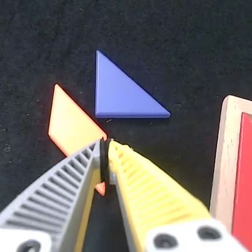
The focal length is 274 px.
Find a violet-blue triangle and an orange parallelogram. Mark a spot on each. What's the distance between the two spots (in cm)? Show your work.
Violet-blue triangle: pixel (122, 91), depth ≈ 18.7 cm
Orange parallelogram: pixel (69, 120), depth ≈ 17.5 cm
Difference in the image plane ≈ 3.9 cm
Depth difference = 18.7 - 17.5 = 1.2 cm
Distance = √(difference in the image plane² + depth difference²) = √(3.9² + 1.2²) = 4.1 cm
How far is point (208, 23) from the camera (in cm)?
22.0
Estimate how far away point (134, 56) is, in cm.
20.5
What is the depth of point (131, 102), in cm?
18.4
